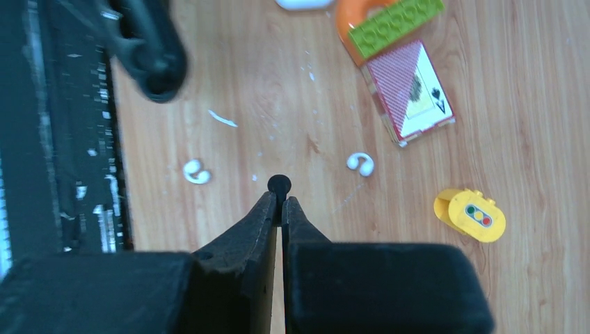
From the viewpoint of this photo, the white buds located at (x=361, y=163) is 32.3 cm away.
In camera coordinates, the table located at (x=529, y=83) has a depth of 32.9 cm.
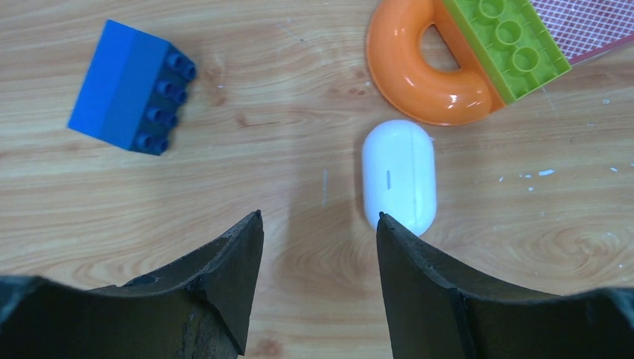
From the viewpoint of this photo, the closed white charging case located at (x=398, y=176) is 17.2 cm away.
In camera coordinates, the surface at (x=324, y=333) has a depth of 19.5 cm.
